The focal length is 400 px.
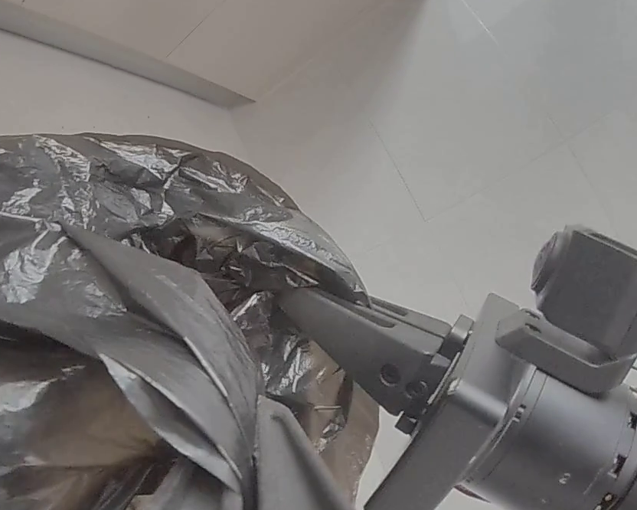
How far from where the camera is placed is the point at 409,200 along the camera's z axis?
1.044 meters

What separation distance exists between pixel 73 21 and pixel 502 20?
3.362 feet

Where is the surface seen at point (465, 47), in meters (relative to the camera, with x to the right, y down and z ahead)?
(0.401, -0.526, 0.938)

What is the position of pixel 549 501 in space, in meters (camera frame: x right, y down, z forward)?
(0.072, 0.076, 0.106)

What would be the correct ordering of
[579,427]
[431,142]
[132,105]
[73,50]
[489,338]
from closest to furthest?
[579,427] → [489,338] → [73,50] → [132,105] → [431,142]

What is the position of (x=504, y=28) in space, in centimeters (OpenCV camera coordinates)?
(50.1, -55.7, 88.9)

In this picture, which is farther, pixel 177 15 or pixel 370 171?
pixel 370 171

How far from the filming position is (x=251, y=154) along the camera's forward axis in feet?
4.101

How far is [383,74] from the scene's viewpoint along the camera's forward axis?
3.408ft

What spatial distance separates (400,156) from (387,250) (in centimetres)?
25.3

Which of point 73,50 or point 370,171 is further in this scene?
point 370,171

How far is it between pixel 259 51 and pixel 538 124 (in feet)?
2.437

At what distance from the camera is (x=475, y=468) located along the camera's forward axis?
4.45 inches

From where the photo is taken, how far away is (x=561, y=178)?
879mm

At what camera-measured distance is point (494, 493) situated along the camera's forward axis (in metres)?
0.116

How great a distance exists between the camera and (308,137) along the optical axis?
1.155m

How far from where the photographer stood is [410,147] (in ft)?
3.372

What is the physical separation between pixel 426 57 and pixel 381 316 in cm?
103.0

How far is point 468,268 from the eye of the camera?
3.260 feet

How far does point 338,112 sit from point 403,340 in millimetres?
1064

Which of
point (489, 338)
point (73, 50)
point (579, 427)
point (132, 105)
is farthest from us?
point (132, 105)

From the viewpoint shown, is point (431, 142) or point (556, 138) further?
point (431, 142)

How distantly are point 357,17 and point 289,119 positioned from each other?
0.368 metres
